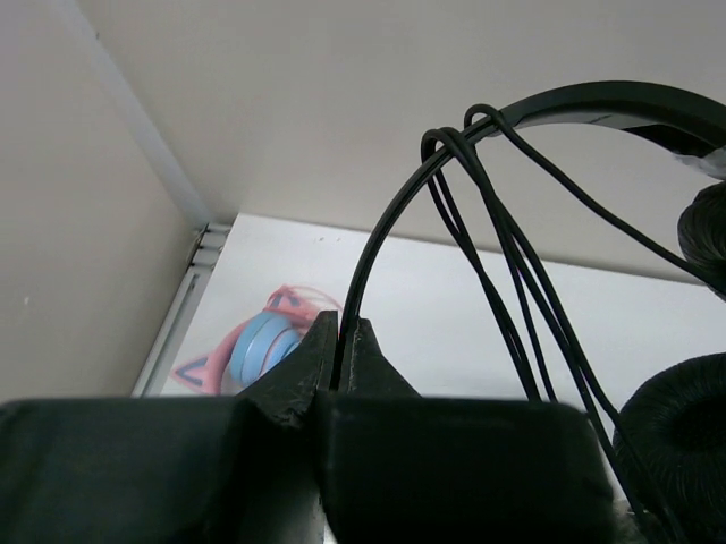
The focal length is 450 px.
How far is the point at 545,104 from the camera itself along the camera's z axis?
126mm

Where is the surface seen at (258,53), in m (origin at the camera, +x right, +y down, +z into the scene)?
(-0.098, -0.208, 0.413)

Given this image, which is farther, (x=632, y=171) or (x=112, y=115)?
(x=112, y=115)

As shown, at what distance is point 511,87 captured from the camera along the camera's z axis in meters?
0.39

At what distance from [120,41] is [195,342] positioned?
1.104ft

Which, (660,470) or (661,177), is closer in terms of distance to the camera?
(660,470)

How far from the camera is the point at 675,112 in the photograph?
12.0 centimetres

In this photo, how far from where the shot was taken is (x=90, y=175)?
0.45 meters

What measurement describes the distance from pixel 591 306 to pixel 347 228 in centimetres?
33.9

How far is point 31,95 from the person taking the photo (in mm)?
377

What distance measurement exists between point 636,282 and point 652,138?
0.53 metres

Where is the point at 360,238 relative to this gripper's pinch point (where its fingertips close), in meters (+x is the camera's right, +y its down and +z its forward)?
(0.002, -0.069, 0.476)

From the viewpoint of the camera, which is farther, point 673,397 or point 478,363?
point 478,363

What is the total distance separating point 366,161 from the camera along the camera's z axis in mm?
510

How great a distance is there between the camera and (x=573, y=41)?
0.34m

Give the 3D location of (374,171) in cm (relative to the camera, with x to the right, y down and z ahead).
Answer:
(1.4, -12.2, 52.3)

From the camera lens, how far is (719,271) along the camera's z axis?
144mm

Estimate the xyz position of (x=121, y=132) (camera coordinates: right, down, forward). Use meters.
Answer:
(-0.267, -0.160, 0.489)

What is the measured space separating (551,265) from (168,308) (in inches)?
20.55

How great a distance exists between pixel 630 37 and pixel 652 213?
223 mm

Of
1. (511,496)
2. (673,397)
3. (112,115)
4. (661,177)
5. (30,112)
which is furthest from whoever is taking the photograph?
(112,115)

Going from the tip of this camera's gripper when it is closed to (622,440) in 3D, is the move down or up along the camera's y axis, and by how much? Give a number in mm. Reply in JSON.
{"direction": "down", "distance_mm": 41}

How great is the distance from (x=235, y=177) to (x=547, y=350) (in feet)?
1.49

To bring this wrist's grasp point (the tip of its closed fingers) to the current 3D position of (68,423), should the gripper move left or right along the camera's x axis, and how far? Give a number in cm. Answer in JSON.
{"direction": "left", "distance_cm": 1.6}

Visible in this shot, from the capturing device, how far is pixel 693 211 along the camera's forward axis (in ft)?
0.47

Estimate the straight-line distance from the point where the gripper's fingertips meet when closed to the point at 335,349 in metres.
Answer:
0.04

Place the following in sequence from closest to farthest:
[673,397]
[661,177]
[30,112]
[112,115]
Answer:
[673,397] → [30,112] → [661,177] → [112,115]
